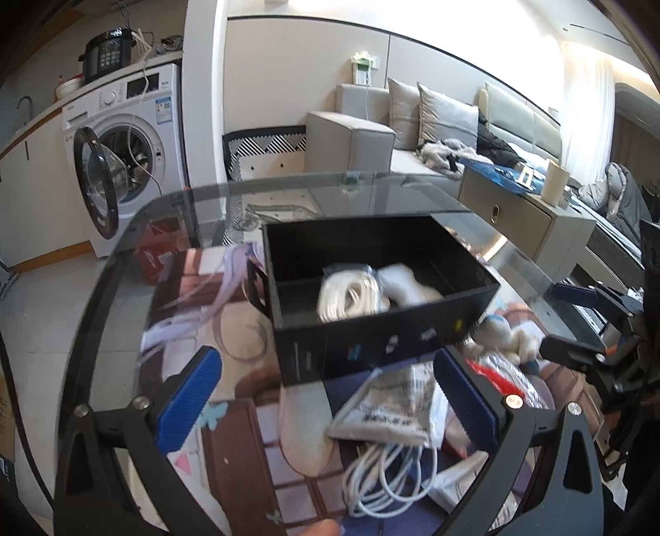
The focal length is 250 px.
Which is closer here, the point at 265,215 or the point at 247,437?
the point at 247,437

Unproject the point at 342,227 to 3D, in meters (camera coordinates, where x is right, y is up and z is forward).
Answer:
(0.014, 0.045, 0.238)

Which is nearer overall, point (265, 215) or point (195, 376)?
point (195, 376)

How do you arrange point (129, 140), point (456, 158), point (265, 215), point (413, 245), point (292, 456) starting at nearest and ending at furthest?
point (292, 456) → point (413, 245) → point (265, 215) → point (129, 140) → point (456, 158)

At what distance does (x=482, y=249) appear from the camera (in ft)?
1.183

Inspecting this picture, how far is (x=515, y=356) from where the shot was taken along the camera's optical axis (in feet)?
0.573

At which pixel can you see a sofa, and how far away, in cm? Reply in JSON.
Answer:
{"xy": [371, 132], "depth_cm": 82.4}

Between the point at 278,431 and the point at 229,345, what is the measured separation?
87 mm

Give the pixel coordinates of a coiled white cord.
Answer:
[351,299]

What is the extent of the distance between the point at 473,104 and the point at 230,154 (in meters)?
1.924

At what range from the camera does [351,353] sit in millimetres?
164

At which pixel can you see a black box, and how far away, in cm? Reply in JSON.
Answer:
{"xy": [371, 351], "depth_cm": 17.0}

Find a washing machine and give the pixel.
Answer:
(128, 136)

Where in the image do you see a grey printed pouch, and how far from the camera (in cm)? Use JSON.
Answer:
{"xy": [392, 408], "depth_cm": 13.7}

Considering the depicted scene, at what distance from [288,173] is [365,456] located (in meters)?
1.681

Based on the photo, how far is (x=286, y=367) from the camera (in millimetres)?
160

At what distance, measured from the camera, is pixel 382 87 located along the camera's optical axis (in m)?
1.311

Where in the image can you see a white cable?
[384, 483]

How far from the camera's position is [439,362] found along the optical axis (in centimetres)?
10.2

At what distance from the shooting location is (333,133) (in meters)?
0.981

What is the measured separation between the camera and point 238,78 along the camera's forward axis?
1093 mm

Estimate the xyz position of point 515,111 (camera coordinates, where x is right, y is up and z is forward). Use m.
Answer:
(1.696, 1.474, 1.443)

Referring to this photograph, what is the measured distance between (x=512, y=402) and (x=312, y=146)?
149.0 centimetres
